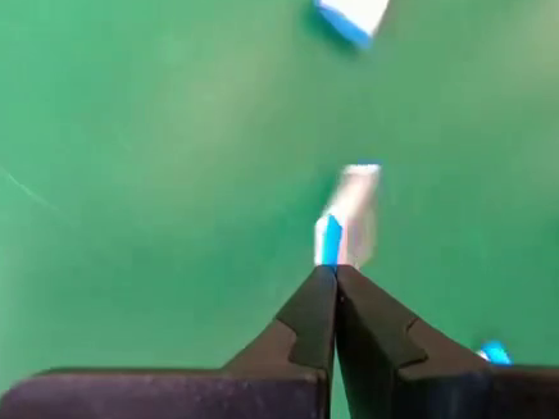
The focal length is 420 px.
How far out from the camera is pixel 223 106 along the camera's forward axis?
0.567 feet

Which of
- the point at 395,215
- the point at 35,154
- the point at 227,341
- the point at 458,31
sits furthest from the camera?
the point at 458,31

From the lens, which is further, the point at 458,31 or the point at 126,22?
the point at 458,31

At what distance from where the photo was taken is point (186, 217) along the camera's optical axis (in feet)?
0.542

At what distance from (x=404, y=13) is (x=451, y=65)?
38mm

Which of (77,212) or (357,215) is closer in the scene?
(77,212)

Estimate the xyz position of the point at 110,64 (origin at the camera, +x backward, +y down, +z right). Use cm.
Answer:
(-15.8, -5.4, -6.3)

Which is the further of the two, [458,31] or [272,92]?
[458,31]

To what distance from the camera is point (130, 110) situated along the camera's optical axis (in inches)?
6.28

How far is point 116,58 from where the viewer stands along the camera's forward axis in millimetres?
158

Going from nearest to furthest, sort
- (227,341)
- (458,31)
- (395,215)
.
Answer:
(227,341) < (395,215) < (458,31)

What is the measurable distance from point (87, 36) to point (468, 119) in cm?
18.7

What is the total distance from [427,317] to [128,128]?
0.537 ft

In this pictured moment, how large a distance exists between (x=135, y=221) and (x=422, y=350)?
4.88 inches

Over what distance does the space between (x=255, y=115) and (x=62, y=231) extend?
0.087 meters

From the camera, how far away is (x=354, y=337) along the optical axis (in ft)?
0.263

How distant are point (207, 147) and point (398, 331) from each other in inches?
4.78

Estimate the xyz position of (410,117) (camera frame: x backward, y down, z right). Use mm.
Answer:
(-208, -47, 67)

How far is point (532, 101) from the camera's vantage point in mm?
243

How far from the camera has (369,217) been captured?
18.9 cm

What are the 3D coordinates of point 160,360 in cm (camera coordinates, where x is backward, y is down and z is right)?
(-15.9, 5.7, -4.5)

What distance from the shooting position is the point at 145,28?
0.535 ft

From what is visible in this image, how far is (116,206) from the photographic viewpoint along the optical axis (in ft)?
0.511
